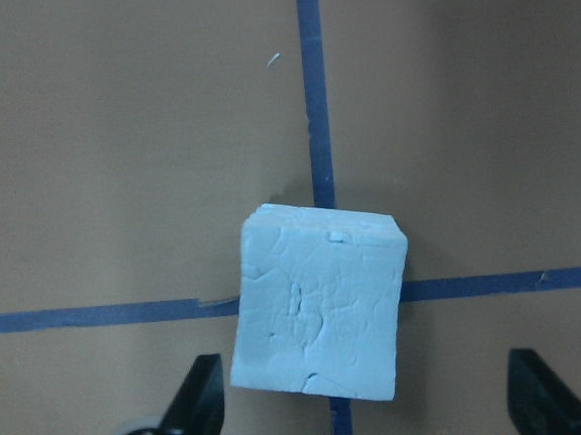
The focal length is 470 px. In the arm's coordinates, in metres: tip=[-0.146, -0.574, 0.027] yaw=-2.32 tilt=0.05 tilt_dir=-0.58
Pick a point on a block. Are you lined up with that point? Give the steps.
Block: pixel (318, 299)
Spot straight below the gripper: (362, 362)
Error right in the image ≈ -0.014 m
Error up in the image ≈ 0.024 m
Image right, in the arm's axes = (cos(yaw), sin(yaw)) = (cos(-2.32), sin(-2.32)) = (-0.681, -0.732)
Image up, in the arm's axes = (-sin(yaw), cos(yaw)) = (0.732, -0.681)
Move = error right · image right + error up · image up = -0.014 · (-0.681, -0.732) + 0.024 · (0.732, -0.681) = (0.027, -0.006) m
Goal = tip + move = (-0.146, -0.574) + (0.027, -0.006) = (-0.119, -0.580) m
Length of the move = √(0.027² + (-0.006)²) = 0.028 m
Lined up (within 0.02 m)? 0.028 ≥ 0.02, so no
